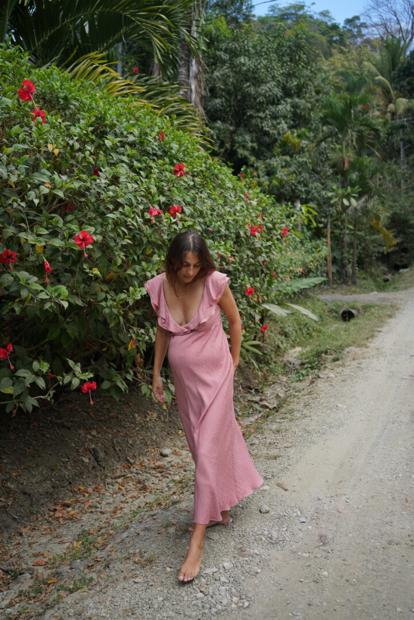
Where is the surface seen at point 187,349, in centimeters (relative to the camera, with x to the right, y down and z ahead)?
(-11, 22, 291)

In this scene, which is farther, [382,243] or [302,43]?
[382,243]

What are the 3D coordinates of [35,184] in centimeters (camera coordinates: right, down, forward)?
(-108, -79, 335)

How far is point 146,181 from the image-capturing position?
3949mm

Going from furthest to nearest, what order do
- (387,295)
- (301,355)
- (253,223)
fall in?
(387,295)
(301,355)
(253,223)

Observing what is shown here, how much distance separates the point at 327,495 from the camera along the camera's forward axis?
3.35 meters

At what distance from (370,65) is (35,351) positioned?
31.4 m

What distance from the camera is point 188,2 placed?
6.70 metres

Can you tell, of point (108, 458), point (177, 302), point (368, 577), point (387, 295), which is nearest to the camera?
point (368, 577)

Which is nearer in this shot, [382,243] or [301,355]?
[301,355]

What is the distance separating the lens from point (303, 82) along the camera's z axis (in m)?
18.2

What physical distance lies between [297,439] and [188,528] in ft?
5.11

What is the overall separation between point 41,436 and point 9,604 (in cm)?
158

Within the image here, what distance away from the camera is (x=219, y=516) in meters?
2.84

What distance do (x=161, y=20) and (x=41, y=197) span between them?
4.65 m

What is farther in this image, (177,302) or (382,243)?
(382,243)

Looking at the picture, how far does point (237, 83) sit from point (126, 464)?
14632 millimetres

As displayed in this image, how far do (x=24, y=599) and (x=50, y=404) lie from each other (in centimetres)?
192

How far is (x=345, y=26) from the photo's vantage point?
139ft

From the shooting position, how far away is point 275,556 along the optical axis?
2.76m

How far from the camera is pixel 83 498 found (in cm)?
402

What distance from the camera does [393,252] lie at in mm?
23828

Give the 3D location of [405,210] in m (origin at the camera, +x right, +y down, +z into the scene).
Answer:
(8.51, -4.28, 22.80)
